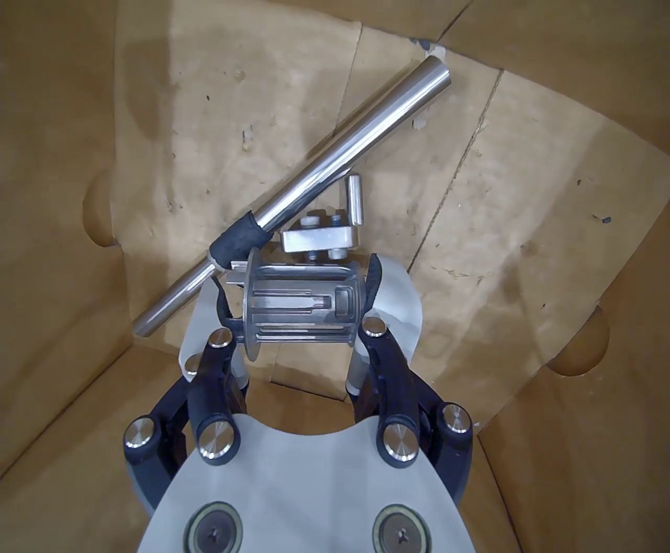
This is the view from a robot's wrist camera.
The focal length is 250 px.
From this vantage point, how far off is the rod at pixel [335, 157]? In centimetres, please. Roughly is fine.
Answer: 12 centimetres
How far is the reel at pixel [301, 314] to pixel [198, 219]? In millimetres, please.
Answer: 89 millimetres
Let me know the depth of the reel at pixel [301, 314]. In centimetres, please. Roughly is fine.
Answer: 12 centimetres
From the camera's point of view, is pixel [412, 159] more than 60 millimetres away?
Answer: yes
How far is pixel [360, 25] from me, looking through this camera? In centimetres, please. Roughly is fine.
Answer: 10 centimetres
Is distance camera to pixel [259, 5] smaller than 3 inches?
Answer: no
